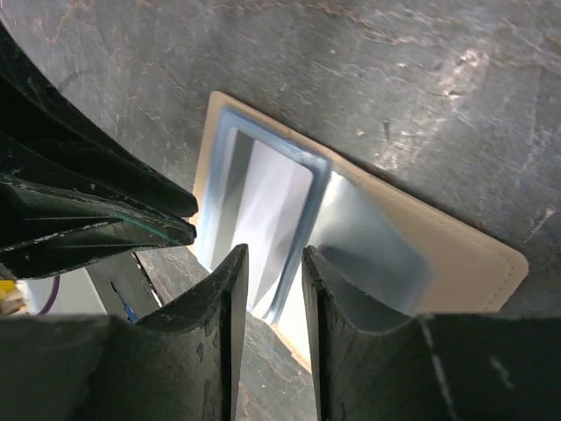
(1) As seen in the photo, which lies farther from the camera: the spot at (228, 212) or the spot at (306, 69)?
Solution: the spot at (228, 212)
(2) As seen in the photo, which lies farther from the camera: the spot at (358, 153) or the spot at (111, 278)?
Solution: the spot at (111, 278)
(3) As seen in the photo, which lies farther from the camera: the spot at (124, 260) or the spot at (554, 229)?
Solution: the spot at (124, 260)
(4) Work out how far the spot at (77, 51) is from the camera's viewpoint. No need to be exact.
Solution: around 304 millimeters
